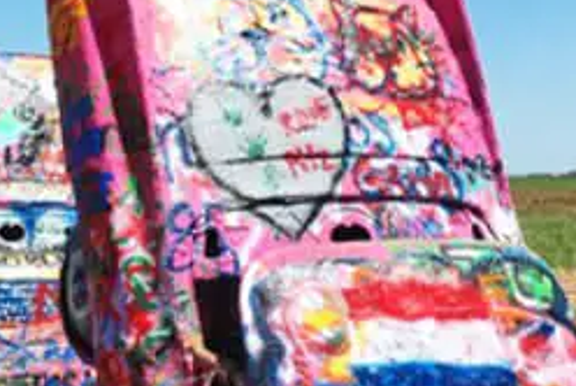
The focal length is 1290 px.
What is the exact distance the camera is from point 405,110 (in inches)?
251

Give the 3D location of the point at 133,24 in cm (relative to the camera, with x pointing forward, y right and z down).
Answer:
(565, -68, -74)

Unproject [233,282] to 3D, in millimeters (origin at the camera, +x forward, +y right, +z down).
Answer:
(5763, -243, 399)

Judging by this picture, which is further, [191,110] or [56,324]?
[56,324]

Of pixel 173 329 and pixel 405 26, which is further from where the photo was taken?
pixel 405 26

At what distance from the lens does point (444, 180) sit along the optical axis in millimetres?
6340

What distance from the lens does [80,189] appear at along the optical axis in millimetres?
5787

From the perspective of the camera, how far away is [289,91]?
6.13m

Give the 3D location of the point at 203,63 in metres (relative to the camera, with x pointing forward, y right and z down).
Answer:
(5.99, -0.39, -0.60)

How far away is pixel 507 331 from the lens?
5367 mm

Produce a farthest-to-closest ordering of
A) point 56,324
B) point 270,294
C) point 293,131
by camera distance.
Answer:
point 56,324 → point 293,131 → point 270,294

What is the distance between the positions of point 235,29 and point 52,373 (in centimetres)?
425

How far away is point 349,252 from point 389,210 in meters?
0.79

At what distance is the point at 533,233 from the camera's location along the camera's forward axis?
37103mm

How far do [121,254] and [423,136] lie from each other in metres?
1.73

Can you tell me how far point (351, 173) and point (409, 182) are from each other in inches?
12.3

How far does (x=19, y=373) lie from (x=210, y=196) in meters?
4.26

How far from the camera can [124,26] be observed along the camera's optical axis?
5691 millimetres

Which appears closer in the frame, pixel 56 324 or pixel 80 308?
pixel 80 308

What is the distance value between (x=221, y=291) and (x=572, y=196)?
196 ft

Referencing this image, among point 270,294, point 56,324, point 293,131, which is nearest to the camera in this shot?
point 270,294

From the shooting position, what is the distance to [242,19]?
6205 millimetres

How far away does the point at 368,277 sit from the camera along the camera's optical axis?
5.26 meters
